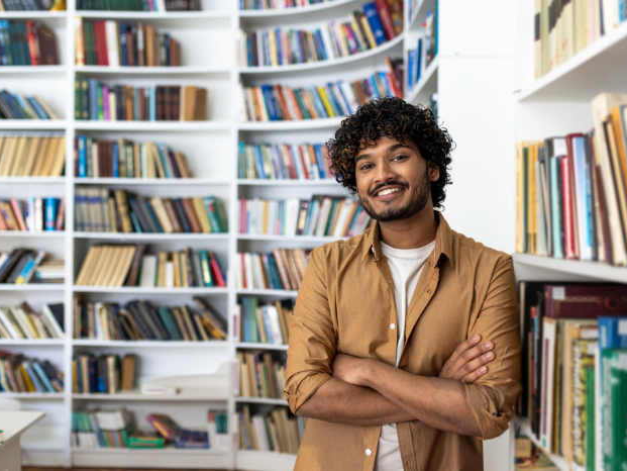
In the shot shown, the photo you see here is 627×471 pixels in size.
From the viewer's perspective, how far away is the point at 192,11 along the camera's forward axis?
3.03 meters

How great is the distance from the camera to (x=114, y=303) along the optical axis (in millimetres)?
3103

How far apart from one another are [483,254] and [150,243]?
251cm

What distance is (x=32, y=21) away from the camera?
3146 mm

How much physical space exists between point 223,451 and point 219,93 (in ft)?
7.82

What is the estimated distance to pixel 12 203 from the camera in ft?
9.99

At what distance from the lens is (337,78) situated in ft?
10.6

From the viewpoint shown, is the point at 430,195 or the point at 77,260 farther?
the point at 77,260

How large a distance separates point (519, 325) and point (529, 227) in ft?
0.85

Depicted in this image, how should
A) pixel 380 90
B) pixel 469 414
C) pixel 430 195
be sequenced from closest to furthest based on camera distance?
1. pixel 469 414
2. pixel 430 195
3. pixel 380 90

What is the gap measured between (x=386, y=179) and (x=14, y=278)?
9.20 feet

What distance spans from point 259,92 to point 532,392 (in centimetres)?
249

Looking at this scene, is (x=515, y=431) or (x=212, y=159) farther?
(x=212, y=159)

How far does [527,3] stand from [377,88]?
1676 mm

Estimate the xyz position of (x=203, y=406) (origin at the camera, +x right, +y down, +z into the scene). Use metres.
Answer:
(-0.76, 1.18, 3.24)

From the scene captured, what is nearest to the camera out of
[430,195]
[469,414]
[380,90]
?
[469,414]

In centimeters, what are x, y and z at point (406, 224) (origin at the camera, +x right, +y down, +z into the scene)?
(27, -3, 135)

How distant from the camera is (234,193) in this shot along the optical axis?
2981 mm

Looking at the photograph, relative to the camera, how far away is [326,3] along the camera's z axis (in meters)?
2.92

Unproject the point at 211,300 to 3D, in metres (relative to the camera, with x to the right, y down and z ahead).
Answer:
(-0.71, 0.45, 3.25)

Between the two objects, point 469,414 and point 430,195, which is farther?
point 430,195

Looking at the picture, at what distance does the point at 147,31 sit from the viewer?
301cm

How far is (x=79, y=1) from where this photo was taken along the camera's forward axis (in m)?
3.02
